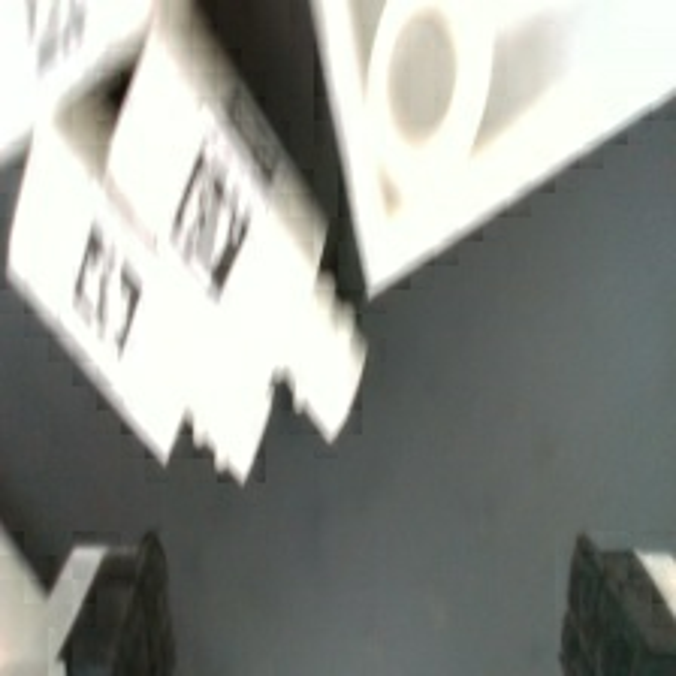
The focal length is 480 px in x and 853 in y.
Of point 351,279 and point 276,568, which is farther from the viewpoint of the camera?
point 276,568

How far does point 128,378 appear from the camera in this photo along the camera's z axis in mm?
163

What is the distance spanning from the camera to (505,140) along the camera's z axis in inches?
5.57

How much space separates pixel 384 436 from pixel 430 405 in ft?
0.064

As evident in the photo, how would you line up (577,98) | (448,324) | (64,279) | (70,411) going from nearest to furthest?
(577,98) → (64,279) → (448,324) → (70,411)

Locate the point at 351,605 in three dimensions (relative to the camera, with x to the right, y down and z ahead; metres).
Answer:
(0.004, 0.067, 0.210)

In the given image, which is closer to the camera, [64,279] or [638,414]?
[64,279]

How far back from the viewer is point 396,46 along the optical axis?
0.462 ft

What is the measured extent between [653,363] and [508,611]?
3.13 inches

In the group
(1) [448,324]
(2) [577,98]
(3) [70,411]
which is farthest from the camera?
(3) [70,411]

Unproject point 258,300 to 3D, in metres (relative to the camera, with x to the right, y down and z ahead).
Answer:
(-0.027, -0.006, 0.154)

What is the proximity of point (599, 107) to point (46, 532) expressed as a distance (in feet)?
0.780

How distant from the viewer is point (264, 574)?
0.211 meters

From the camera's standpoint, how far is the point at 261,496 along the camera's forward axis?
203 mm

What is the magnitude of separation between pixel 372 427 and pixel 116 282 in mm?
98

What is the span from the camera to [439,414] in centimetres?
18.8

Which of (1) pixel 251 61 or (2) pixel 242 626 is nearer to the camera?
(1) pixel 251 61

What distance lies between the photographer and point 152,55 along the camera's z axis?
0.465 feet

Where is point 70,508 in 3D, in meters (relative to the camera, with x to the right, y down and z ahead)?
(-0.121, 0.044, 0.212)

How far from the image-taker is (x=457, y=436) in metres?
0.189

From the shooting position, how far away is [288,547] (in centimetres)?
20.7

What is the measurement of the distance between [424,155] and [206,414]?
0.089m

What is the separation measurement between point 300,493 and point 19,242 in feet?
0.370
